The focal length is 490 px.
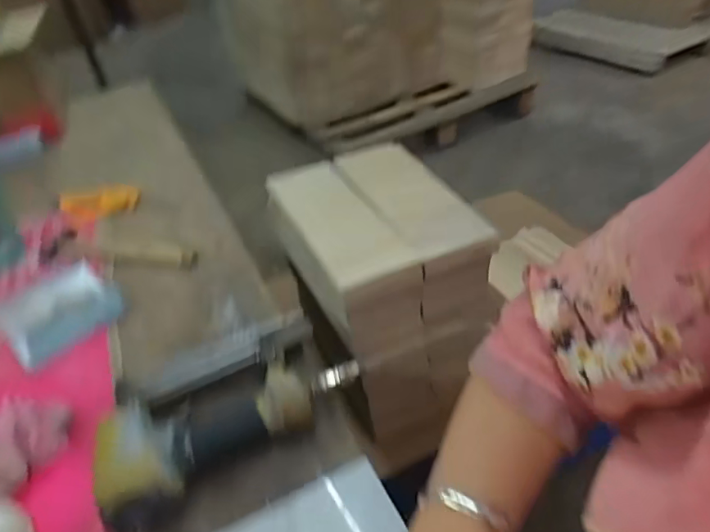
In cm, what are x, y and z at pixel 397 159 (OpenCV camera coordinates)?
(6.6, -16.7, 76.6)

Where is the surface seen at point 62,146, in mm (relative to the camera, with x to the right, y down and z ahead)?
(-656, -268, 1089)

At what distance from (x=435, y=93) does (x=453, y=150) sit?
32.8cm

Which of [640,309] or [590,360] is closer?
[640,309]

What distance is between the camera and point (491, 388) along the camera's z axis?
1.053 ft

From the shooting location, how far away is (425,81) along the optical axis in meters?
2.57

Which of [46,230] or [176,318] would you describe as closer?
[176,318]

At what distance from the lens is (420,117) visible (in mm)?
2216

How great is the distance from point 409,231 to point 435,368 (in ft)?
0.73

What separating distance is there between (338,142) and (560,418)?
1947 millimetres

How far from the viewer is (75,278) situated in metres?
0.66

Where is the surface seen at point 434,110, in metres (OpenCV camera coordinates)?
(0.363, -0.713, 2.246)

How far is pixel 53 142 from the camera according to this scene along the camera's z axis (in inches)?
42.72

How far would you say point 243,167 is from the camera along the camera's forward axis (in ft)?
6.13

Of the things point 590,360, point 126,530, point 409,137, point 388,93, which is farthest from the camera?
point 388,93

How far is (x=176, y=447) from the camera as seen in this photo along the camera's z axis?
429 millimetres

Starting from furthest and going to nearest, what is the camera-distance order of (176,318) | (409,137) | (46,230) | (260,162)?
(409,137), (260,162), (46,230), (176,318)

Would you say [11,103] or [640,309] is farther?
[11,103]

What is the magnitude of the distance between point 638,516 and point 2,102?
4.161 ft

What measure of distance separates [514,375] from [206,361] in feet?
1.09

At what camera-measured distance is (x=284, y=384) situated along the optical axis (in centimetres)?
46.9

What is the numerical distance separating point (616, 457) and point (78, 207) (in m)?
0.86

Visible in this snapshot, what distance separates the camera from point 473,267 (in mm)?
609
